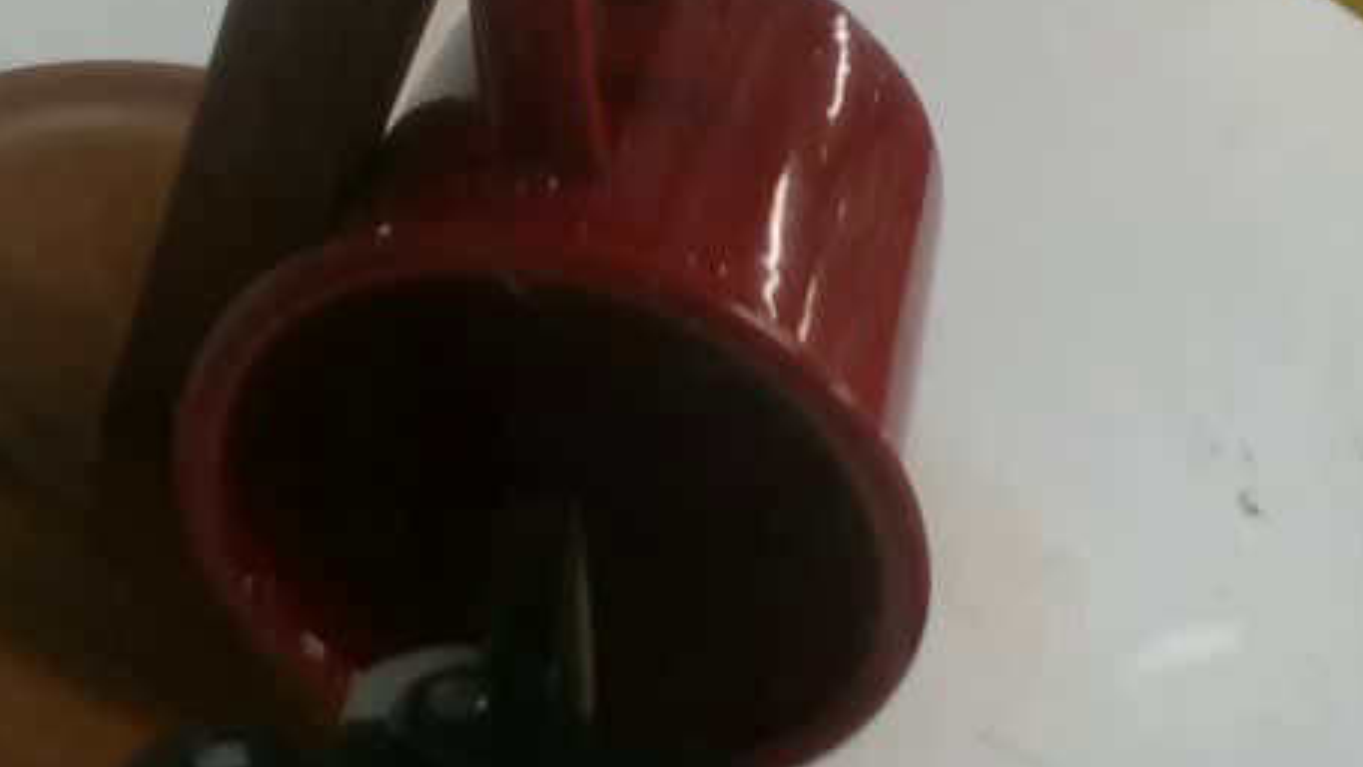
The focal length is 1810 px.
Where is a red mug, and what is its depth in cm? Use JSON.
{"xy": [621, 280], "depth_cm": 20.9}
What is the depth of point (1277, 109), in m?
0.533
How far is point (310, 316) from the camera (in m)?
0.242
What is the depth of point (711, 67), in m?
0.241
